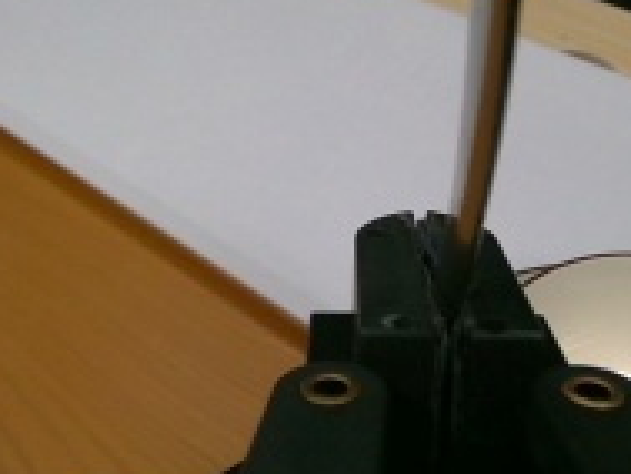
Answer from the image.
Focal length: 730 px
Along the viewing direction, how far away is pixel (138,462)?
Around 269 millimeters.
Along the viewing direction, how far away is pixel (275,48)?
Around 433 millimeters.
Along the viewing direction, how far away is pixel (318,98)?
Around 402 millimeters.
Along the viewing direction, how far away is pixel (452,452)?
Around 79 millimeters.
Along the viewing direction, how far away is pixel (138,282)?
Around 322 millimeters.
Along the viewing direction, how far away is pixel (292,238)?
Around 339 millimeters.
